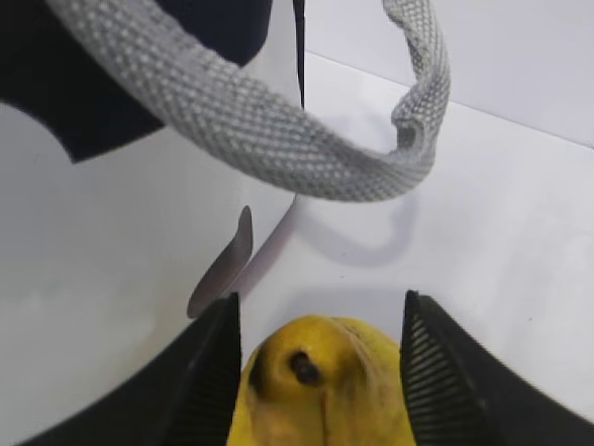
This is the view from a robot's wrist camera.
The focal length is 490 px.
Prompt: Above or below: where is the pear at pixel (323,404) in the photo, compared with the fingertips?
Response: Below

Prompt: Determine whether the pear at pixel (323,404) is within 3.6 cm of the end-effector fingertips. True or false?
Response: True

